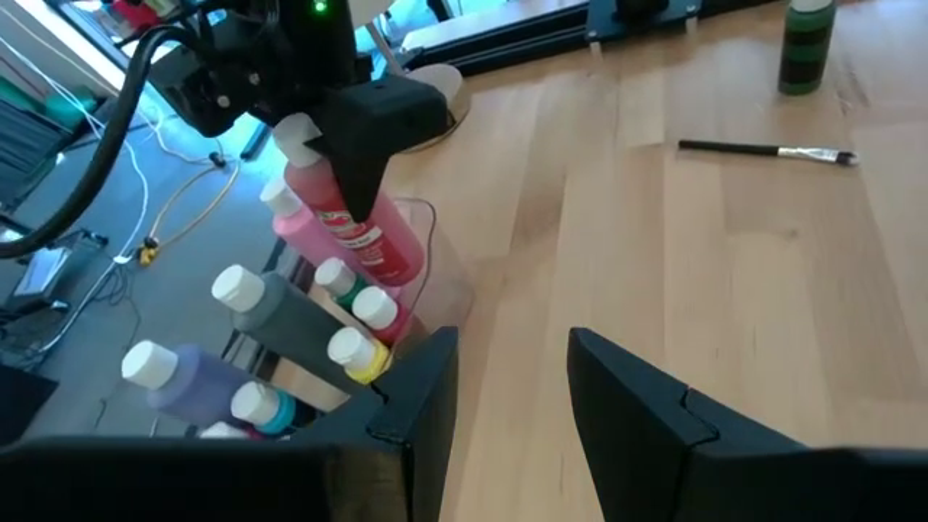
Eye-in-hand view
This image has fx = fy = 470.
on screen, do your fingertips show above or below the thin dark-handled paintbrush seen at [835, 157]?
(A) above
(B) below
(B)
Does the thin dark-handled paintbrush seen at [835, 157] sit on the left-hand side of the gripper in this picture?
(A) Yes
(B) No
(B)
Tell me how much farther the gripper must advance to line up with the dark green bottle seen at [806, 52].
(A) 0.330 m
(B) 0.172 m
(A)
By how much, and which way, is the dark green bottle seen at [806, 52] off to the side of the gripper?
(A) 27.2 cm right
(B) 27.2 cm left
(A)
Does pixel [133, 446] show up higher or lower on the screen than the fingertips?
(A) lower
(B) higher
(A)
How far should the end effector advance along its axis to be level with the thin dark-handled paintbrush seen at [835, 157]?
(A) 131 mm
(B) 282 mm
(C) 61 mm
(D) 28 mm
(B)
